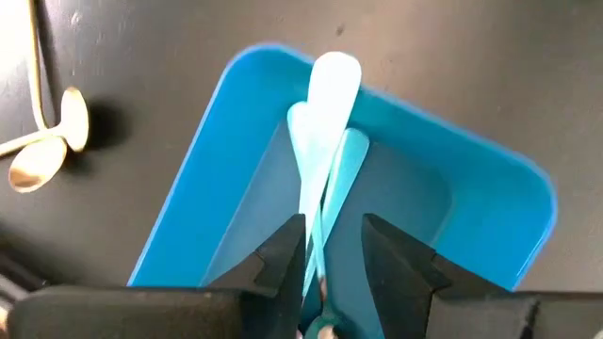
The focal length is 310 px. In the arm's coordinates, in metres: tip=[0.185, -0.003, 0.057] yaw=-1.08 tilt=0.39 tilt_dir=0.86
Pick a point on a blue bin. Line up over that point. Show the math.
Blue bin: at (226, 151)
Where the gripper would land: (339, 208)
Gap right in the image ≈ -0.051 m
Gap up in the image ≈ 0.030 m
Image right, in the arm's axes = (cos(yaw), sin(yaw)) = (cos(-1.08), sin(-1.08)) = (0.471, -0.882)
Image up, in the arm's axes = (-sin(yaw), cos(yaw)) = (0.882, 0.471)
Move = gap right * image right + gap up * image up = -0.051 * (0.471, -0.882) + 0.030 * (0.882, 0.471) = (0.002, 0.059) m
Goal = tip + move = (0.185, -0.003) + (0.002, 0.059) = (0.187, 0.056) m
Length of the move = sqrt(0.002^2 + 0.059^2) = 0.059 m
Lined up before moving (within 0.02 m)? 0.059 >= 0.02, so no
